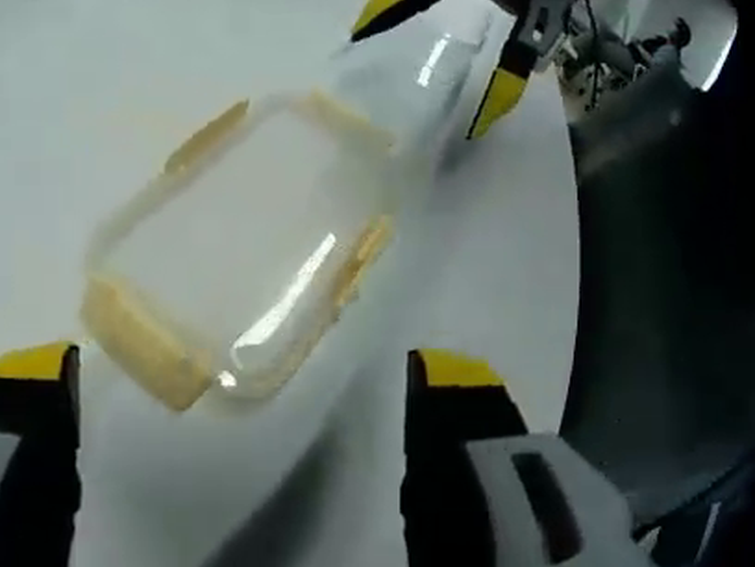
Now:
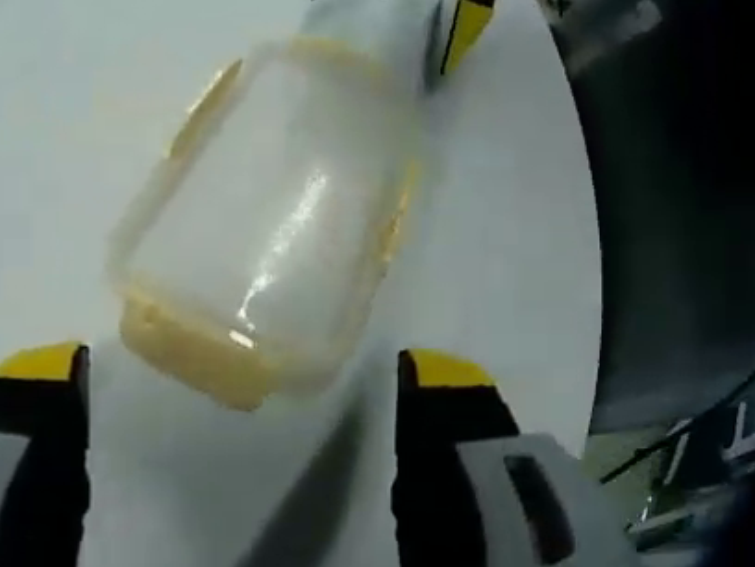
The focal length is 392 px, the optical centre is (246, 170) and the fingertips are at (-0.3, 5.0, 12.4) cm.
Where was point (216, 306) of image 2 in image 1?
[172, 310]
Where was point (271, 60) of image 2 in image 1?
[282, 108]
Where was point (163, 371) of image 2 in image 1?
[107, 351]
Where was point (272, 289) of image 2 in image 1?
[234, 314]
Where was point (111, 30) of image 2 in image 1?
[148, 56]
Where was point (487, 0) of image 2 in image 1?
[523, 74]
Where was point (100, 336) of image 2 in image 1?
[66, 315]
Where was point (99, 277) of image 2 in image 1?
[77, 264]
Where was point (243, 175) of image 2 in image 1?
[233, 207]
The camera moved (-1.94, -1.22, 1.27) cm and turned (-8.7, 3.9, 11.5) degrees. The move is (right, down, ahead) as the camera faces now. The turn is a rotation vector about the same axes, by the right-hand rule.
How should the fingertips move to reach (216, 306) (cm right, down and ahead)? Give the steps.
In image 1: (172, 310)
Lens distortion: small
Without the rotation = (172, 310) rotated by (8.7, -3.9, -11.5) degrees = (171, 262)
Parallax in x = 171 - 216 = -45 px
Pixels from centre = 171 - 246 = -75 px
Depth = (focal length * move right - pixels from centre * move ahead) / parallax = (392 * (-1.94) - (-75) * 1.27) / (-45) = (-760.48 - (-95.25)) / (-45) = -665.23 / (-45) = 14.8 cm
Right of the camera ≈ -1.2 cm
Down from the camera ≈ 5.4 cm
Offset = (right, down, depth) - fingertips = (-1.2, 5.4, 14.8) - (-0.3, 5.0, 12.4) = (-0.9, 0.4, 2.4) cm
If I closed now, would that point be between the fingertips? no
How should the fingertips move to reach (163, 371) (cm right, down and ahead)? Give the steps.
In image 1: (107, 351)
Lens distortion: too large to triangulate
Depth ≈ 13.6 cm
Right of the camera ≈ -3.2 cm
Down from the camera ≈ 7.8 cm
Offset = (right, down, depth) - fingertips = (-3.2, 7.8, 13.6) - (-0.3, 5.0, 12.4) = (-2.9, 2.8, 1.2) cm
If I closed now, would that point be between the fingertips? no
